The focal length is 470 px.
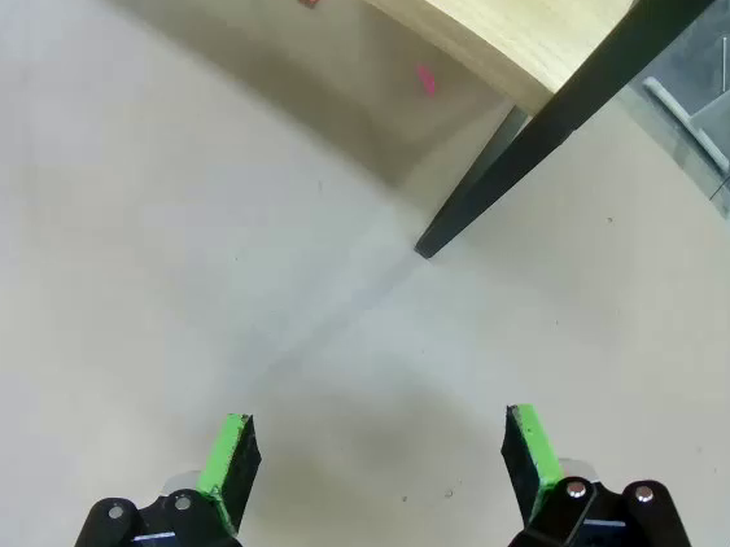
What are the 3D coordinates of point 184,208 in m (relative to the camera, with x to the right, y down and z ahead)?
(-0.104, -0.038, 0.255)

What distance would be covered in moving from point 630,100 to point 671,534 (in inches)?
68.99

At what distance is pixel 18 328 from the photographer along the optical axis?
228 millimetres

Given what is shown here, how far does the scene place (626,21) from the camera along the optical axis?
75mm

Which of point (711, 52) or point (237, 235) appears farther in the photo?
point (711, 52)

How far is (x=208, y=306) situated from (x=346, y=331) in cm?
7.8

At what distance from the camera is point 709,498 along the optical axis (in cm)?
27.0

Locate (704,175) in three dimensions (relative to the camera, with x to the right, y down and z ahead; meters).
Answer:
(1.287, -0.372, 1.410)

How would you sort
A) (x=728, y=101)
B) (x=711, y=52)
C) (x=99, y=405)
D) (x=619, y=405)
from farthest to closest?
(x=711, y=52), (x=728, y=101), (x=619, y=405), (x=99, y=405)

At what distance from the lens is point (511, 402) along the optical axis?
0.858ft

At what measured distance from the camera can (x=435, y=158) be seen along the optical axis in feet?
0.923

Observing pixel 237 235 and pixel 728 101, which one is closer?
pixel 237 235

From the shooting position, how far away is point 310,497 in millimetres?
237

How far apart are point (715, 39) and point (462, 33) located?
2.232 metres

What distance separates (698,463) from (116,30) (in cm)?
54.0

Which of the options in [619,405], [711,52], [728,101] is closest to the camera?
[619,405]

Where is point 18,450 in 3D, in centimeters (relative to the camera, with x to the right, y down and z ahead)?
(-21.1, 10.8, 21.4)

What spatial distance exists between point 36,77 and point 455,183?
30.4cm

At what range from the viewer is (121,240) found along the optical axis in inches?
9.70

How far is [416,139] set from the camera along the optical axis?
0.926 ft

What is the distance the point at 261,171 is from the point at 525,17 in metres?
0.184

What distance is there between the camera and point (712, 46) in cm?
143.6

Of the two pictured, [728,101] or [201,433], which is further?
[728,101]
